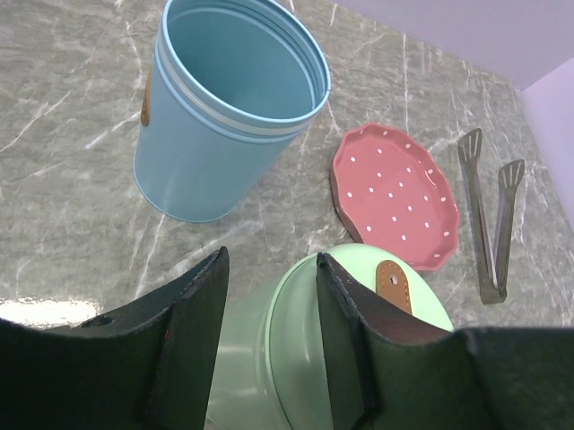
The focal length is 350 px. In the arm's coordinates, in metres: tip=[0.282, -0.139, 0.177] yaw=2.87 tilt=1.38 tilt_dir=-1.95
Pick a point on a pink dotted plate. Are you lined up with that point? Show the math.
Pink dotted plate: at (395, 205)
Going straight down, the gripper lands at: (181, 320)
Gap right in the image: about 0.235 m
Gap up in the image: about 0.158 m
Image right, in the arm's axes = (cos(yaw), sin(yaw)) = (cos(2.87), sin(2.87)) = (-0.963, 0.268)
Image up, in the arm's axes = (-sin(yaw), cos(yaw)) = (-0.268, -0.963)
Move = gap right * image right + gap up * image up = 0.235 * (-0.963, 0.268) + 0.158 * (-0.268, -0.963) = (-0.269, -0.089) m
Target = tip + move = (0.282, -0.139) + (-0.269, -0.089) = (0.013, -0.228) m
Distance to move = sqrt((-0.269)^2 + (-0.089)^2) = 0.283 m
Lined up (within 0.02 m)? 0.283 >= 0.02, so no
